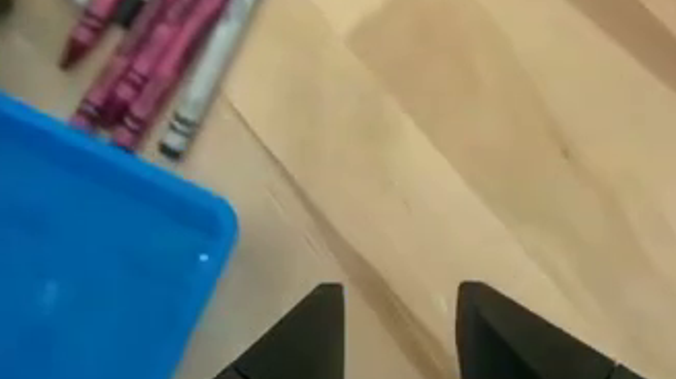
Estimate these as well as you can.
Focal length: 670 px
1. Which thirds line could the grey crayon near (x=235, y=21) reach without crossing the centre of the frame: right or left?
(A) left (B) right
A
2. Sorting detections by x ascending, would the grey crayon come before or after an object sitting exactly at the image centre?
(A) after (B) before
B
